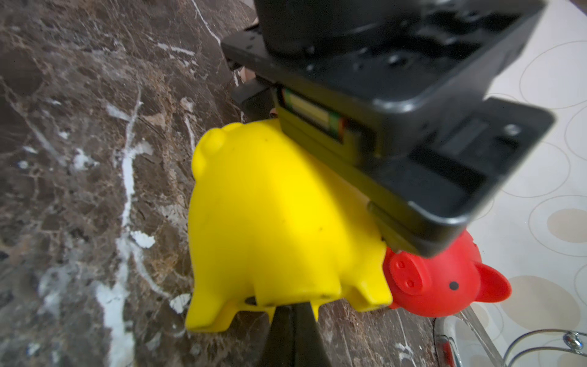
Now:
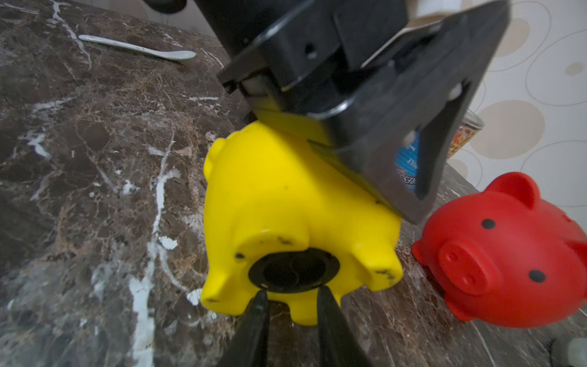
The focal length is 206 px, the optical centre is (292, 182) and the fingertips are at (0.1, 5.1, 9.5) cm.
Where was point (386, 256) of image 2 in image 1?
[385, 291]
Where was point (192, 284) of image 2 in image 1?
[175, 289]
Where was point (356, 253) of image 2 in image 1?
[361, 288]
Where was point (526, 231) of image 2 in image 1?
[453, 253]
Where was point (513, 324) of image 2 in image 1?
[425, 314]
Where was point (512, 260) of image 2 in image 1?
[441, 273]
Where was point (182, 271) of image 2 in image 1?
[163, 274]
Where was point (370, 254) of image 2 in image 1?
[374, 291]
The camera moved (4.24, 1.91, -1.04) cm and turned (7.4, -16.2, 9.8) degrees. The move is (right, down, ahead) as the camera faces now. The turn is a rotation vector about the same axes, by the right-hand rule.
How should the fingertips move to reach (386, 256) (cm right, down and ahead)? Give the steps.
Same point in image 1: (385, 291)
Lens distortion: small
Corrected for the turn = (385, 291) rotated by (-7.4, 16.2, -9.8) degrees = (509, 329)
Disparity in x = 509 − 386 = 123 px
Pixels from centre = 509 − 292 = 217 px
Depth = (focal length × move right − pixels from centre × move ahead) / disparity = (206 × 4.24 − 217 × (-1.04)) / 123 = (873.44 − (-225.68)) / 123 = 1099.12 / 123 = 8.9 cm
Right of the camera ≈ 4.1 cm
Down from the camera ≈ 3.0 cm
Offset = (right, down, depth) − fingertips = (4.1, 3.0, 8.9) − (0.1, 5.1, 9.5) = (4.0, -2.1, -0.6) cm
Would closing now pinch that exact spot? no
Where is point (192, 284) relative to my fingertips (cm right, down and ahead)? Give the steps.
Same point in image 1: (175, 289)
Lens distortion: small
Corrected for the turn = (175, 289) rotated by (-7.4, 16.2, -9.8) degrees = (257, 326)
Disparity in x = 257 − 192 = 65 px
Pixels from centre = 257 − 292 = -35 px
Depth = (focal length × move right − pixels from centre × move ahead) / disparity = (206 × 4.24 − (-35) × (-1.04)) / 65 = (873.44 − 36.4) / 65 = 837.04 / 65 = 12.9 cm
Right of the camera ≈ -6.3 cm
Down from the camera ≈ 6.0 cm
Offset = (right, down, depth) − fingertips = (-6.3, 6.0, 12.9) − (0.1, 5.1, 9.5) = (-6.4, 0.9, 3.4) cm
Would closing now pinch that exact spot? no
